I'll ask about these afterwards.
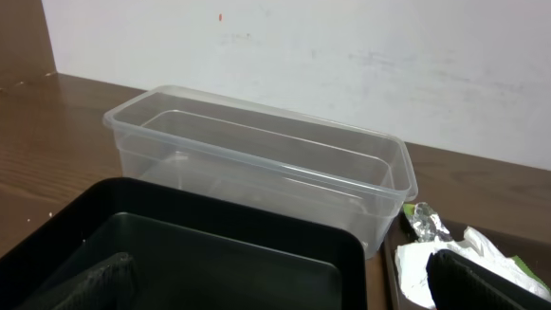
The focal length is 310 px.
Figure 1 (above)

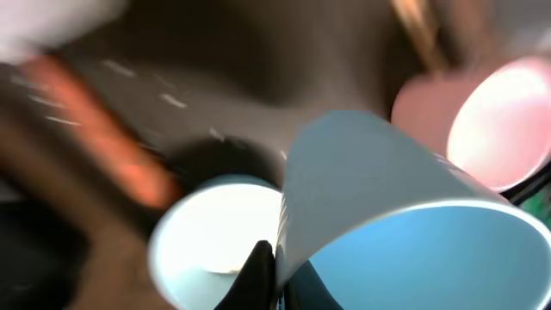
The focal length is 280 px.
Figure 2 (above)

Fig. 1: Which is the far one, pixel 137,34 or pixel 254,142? pixel 137,34
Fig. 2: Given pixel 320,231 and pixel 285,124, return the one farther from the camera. pixel 285,124
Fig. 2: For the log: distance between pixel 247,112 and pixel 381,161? 14.6 centimetres
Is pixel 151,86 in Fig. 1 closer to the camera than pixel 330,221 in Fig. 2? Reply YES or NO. NO
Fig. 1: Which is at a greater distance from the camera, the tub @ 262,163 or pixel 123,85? pixel 123,85
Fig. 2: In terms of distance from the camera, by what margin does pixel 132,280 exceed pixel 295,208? 16.1 centimetres
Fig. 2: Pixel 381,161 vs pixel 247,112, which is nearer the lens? pixel 381,161
